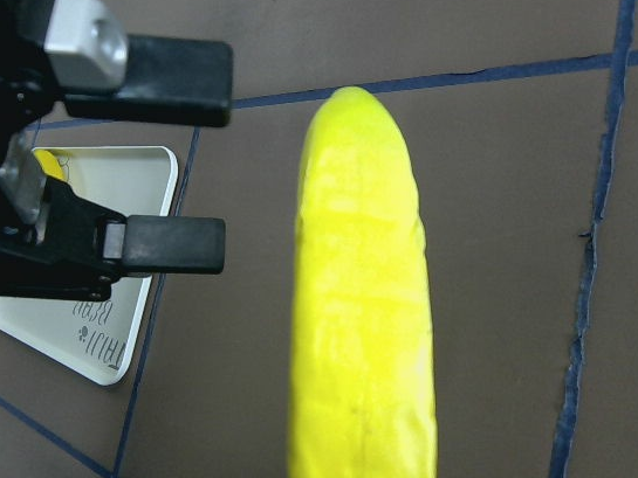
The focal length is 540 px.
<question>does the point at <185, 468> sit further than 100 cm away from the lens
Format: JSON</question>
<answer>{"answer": false}</answer>
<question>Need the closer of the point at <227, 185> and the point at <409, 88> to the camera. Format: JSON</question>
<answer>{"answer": "point at <409, 88>"}</answer>
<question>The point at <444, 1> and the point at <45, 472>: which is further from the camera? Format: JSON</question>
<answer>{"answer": "point at <45, 472>"}</answer>
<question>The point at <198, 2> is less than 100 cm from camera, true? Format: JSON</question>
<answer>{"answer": true}</answer>
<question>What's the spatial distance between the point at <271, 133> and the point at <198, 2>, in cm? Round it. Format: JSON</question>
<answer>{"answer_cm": 24}</answer>
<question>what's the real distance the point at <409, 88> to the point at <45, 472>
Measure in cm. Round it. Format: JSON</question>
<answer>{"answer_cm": 59}</answer>
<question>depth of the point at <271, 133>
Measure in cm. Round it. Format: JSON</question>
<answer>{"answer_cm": 51}</answer>
